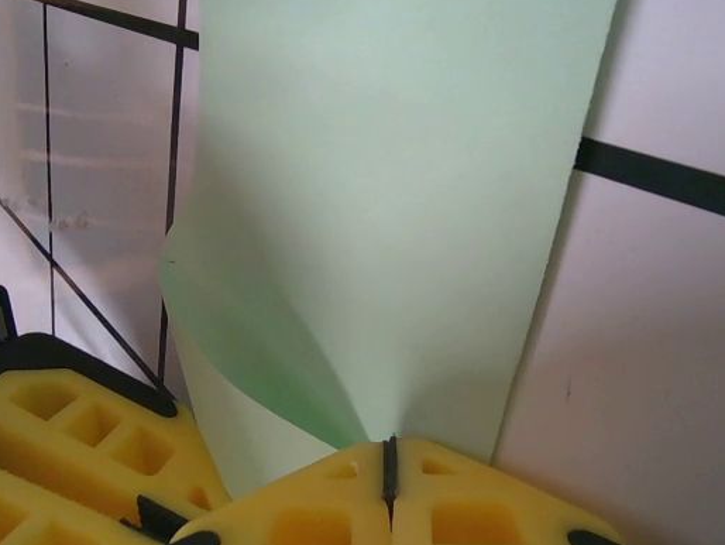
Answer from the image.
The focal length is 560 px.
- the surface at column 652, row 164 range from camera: 6 centimetres.
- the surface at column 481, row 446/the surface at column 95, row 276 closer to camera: The surface at column 481, row 446.
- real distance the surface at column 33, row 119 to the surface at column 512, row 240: 22 centimetres.
